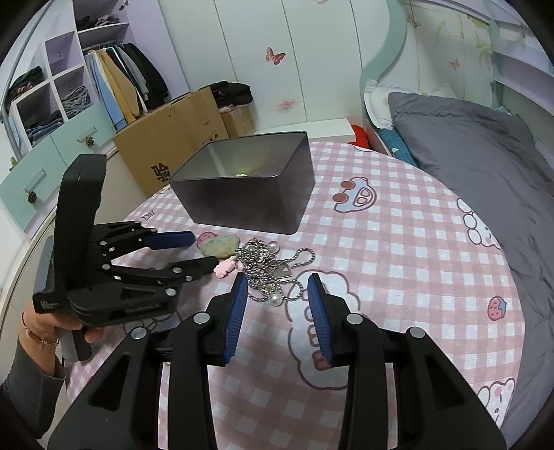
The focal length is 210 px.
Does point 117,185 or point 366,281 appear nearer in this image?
point 366,281

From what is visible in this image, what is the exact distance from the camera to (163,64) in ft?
3.155

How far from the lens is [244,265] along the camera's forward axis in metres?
0.192

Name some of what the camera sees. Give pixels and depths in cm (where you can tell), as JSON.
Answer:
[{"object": "chains", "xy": [268, 268]}, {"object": "tin", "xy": [249, 204], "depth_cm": 19.6}, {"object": "grey bed", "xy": [467, 155]}]

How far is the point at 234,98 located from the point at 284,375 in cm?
122.4

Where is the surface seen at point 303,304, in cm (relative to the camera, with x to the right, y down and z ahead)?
(2.0, 6.0, 15.4)

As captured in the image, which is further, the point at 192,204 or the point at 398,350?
the point at 192,204

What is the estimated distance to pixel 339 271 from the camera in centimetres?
16.7

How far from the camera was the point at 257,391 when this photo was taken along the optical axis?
0.112 metres

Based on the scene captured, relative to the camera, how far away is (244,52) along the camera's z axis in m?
0.986

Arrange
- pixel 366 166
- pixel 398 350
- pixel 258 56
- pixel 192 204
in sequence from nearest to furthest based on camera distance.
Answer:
pixel 398 350 < pixel 192 204 < pixel 366 166 < pixel 258 56

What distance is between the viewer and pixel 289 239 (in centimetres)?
20.4

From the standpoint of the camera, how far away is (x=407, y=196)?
8.15 inches

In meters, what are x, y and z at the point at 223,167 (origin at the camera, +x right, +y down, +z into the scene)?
(-0.076, -0.084, 0.296)

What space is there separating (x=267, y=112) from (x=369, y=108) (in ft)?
2.146

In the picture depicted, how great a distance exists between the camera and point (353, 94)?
1100mm

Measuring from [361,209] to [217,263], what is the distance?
0.153 metres

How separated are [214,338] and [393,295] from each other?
13.3 cm
